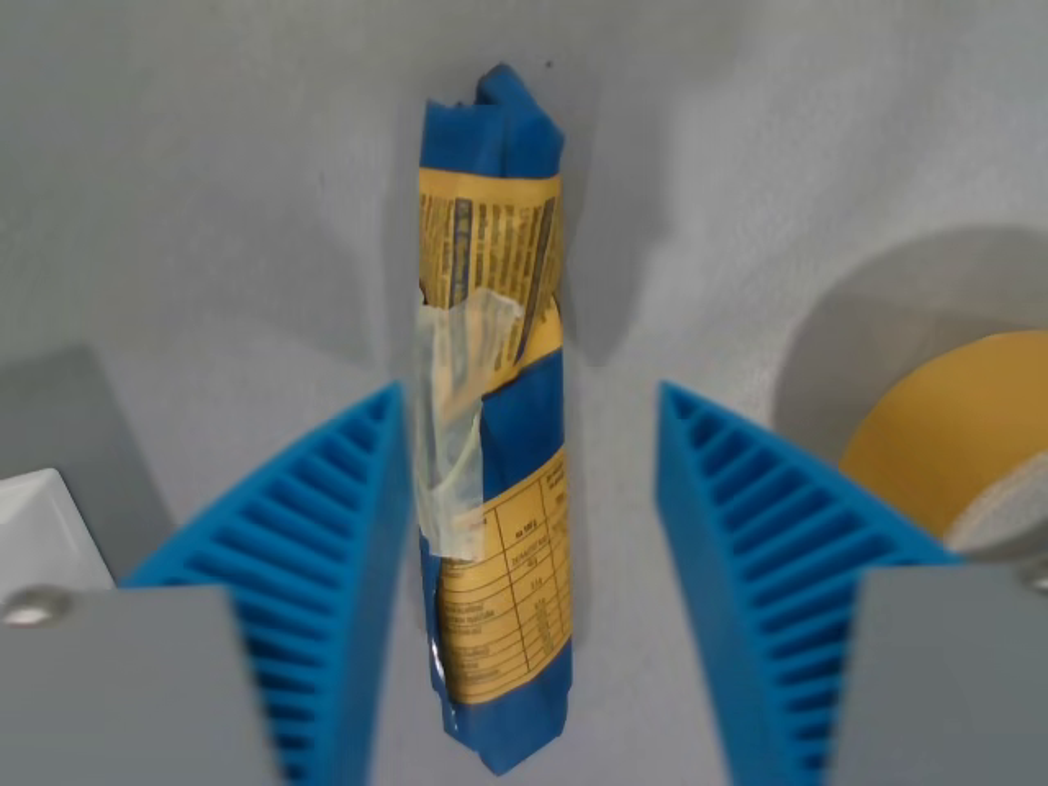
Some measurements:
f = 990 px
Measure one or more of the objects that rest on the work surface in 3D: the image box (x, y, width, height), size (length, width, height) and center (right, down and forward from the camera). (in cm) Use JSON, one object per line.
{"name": "blue and yellow wrapper", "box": [419, 66, 152, 709], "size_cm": [15.0, 3.1, 3.6], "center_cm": [-0.6, 1.1, 21.5]}

